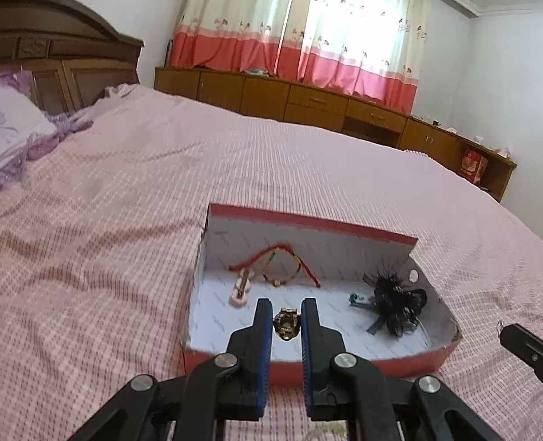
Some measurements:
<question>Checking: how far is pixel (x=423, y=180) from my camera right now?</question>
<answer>Approximately 904mm.</answer>
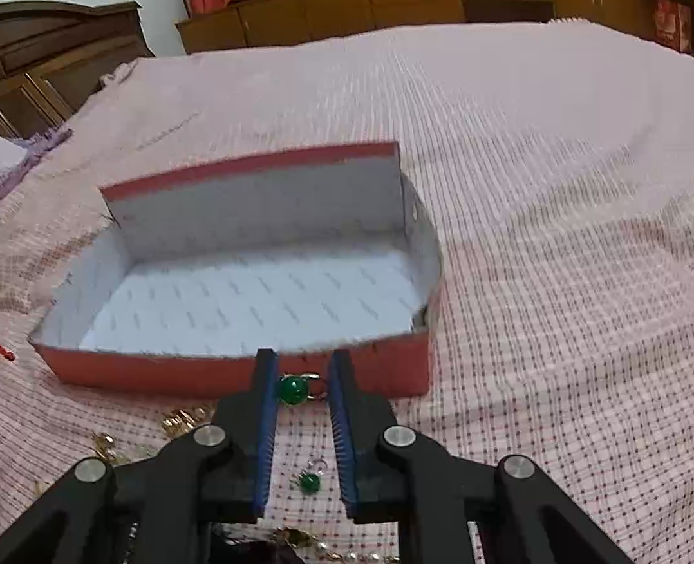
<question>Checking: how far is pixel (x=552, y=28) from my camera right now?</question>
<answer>Approximately 927mm.</answer>
